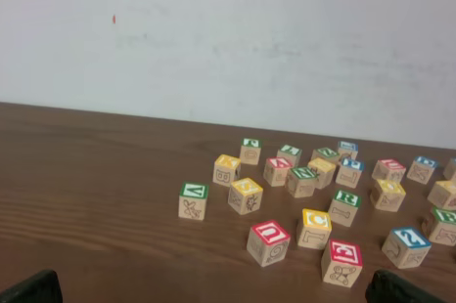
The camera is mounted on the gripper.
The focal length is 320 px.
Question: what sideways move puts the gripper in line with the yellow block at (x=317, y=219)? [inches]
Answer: 4.5 inches to the right

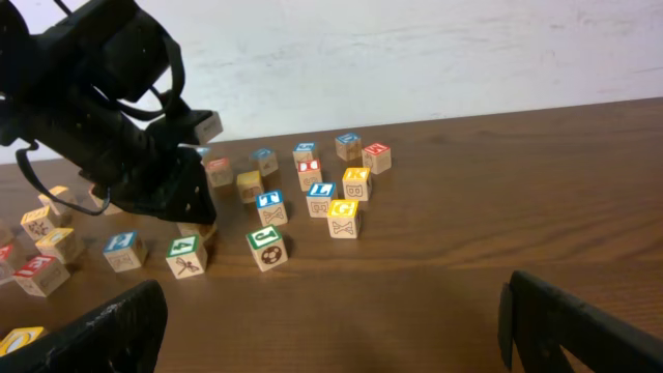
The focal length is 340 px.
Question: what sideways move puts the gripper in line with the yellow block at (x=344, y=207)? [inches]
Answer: 0.6 inches to the right

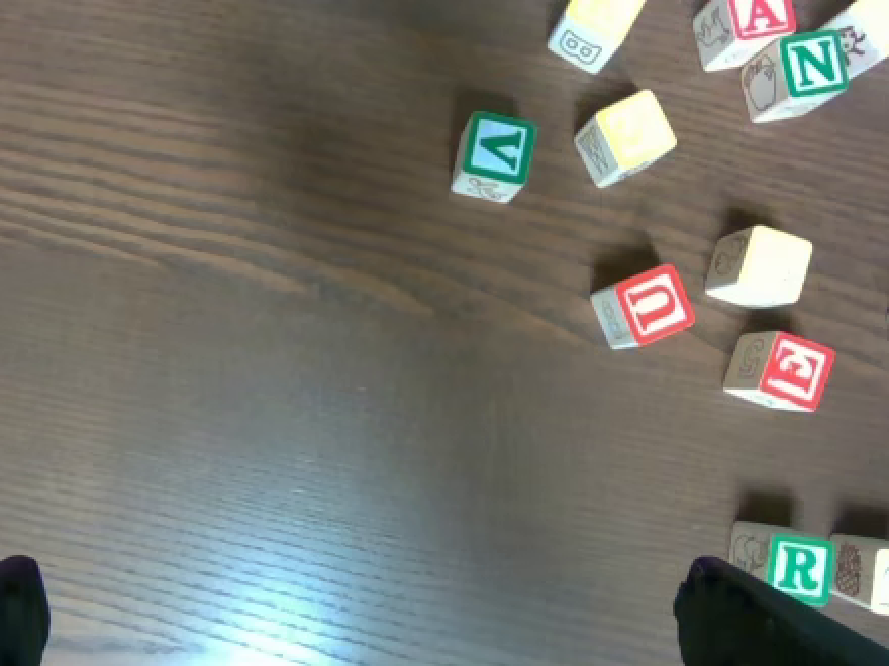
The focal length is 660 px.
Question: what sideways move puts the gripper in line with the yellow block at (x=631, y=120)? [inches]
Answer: 5.0 inches to the right

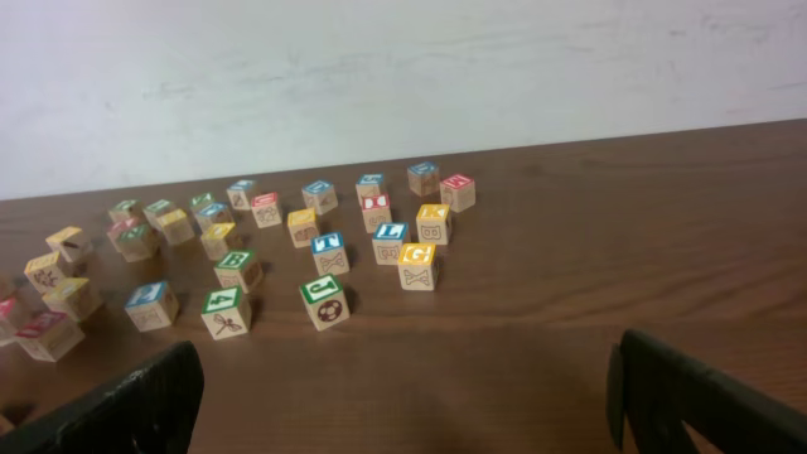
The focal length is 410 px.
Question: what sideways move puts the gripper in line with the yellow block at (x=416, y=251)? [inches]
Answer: 0.5 inches to the right

